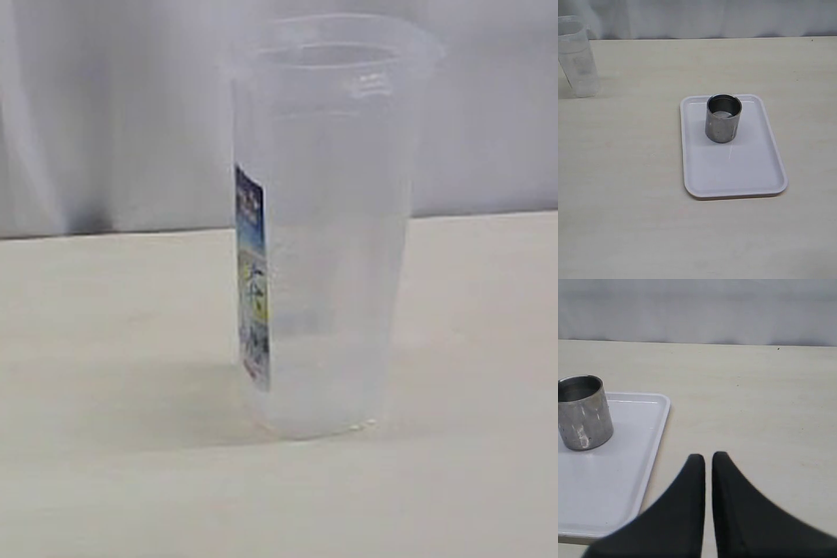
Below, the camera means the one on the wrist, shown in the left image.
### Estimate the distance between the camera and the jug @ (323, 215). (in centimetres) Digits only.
41.5

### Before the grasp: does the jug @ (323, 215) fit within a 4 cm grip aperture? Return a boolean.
False

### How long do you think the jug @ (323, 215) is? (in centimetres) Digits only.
18.3

